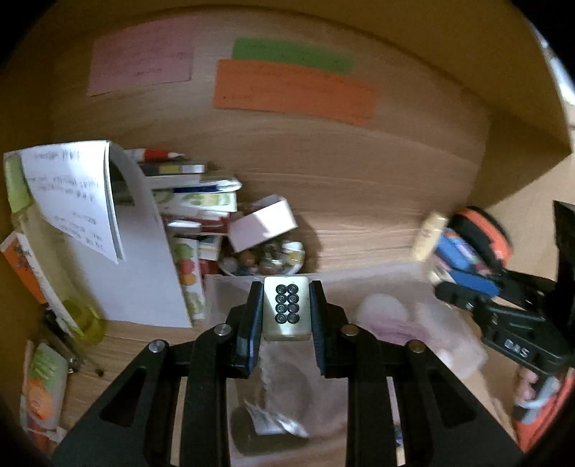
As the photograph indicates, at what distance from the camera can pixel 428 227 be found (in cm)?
34.9

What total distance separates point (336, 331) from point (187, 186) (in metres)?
0.178

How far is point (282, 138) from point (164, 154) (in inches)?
5.62

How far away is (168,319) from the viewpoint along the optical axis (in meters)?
0.209

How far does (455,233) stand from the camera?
35.9 centimetres

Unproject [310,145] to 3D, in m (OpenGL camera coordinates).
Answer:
(0.030, 0.111, -0.266)

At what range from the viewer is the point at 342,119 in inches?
9.95

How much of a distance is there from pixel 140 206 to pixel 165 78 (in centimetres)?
17.0

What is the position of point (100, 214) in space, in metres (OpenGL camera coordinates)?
(-0.098, 0.009, -0.085)

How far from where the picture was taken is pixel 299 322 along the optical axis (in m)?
0.100

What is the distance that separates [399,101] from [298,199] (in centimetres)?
21.1

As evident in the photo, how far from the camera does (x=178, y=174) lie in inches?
7.87

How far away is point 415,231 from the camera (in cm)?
39.7

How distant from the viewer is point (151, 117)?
199mm

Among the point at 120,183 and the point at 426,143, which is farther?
the point at 426,143

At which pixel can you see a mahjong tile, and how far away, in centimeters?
(286, 305), 10.5 centimeters

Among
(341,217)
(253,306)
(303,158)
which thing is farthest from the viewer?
(341,217)

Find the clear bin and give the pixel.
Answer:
[395, 272]
